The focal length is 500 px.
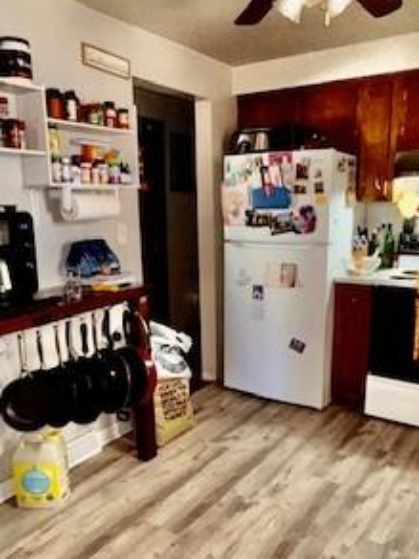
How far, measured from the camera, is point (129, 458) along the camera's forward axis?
269cm

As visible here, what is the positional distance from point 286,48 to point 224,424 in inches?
98.3

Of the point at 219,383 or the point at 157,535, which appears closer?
the point at 157,535

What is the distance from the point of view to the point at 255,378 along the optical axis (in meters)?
3.44

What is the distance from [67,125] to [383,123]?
1991 mm

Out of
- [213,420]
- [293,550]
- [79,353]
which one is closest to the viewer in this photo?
[293,550]

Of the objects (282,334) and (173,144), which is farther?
(173,144)

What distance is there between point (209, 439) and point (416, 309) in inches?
56.0

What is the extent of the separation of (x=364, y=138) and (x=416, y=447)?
1.97 meters

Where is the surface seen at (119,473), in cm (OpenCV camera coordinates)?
(-47, 103, 253)

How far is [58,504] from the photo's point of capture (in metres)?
2.26

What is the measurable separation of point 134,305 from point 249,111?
6.52 ft

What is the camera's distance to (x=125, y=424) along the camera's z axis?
2982 millimetres

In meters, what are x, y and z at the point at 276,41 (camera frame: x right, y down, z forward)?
(0.42, -1.48, 3.22)

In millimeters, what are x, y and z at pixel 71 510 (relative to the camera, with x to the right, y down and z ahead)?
(-636, 1073, 2220)

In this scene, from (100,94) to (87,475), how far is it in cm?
203

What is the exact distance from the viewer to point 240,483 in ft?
7.92

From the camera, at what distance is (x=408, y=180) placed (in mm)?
3346

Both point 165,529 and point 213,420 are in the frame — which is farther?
point 213,420

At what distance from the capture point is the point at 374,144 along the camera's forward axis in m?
3.30

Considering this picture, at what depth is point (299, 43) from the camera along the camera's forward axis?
3278 mm

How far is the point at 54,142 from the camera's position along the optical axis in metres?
2.37

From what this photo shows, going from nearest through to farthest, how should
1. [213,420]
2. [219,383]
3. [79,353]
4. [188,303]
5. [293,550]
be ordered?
[293,550] < [79,353] < [213,420] < [219,383] < [188,303]
